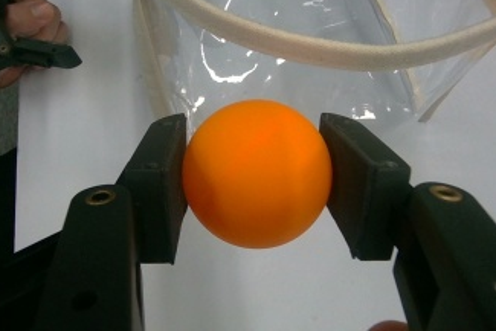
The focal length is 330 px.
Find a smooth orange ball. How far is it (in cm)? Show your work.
Location: (255, 159)
Edges: (204, 121), (309, 226)
Size in pixels = sqrt((309 - 204)^2 + (226 - 121)^2) = 148 px
Real size ≈ 4.2 cm
Distance = focal length * real size / size in pixels = 330 * 4.2 / 148 = 9.4 cm
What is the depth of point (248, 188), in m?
0.086
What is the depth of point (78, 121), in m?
0.338
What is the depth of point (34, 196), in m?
0.315
